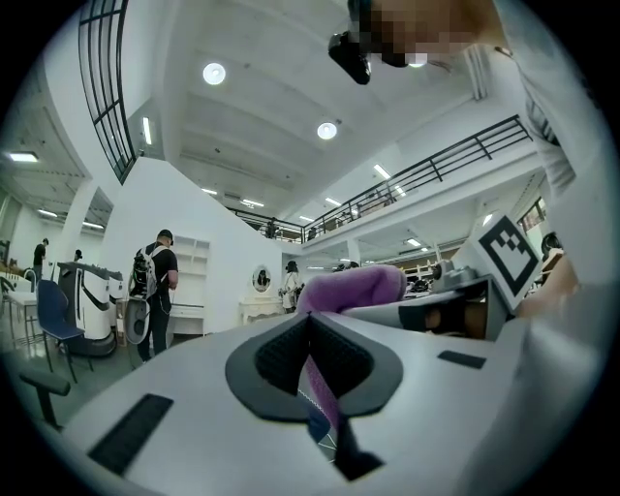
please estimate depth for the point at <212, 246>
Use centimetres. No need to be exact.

248cm

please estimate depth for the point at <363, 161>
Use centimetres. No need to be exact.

417cm

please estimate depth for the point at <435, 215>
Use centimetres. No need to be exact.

252cm

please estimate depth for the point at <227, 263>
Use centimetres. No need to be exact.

259cm

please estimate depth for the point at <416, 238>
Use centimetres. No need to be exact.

409cm

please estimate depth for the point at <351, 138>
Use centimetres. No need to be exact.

414cm

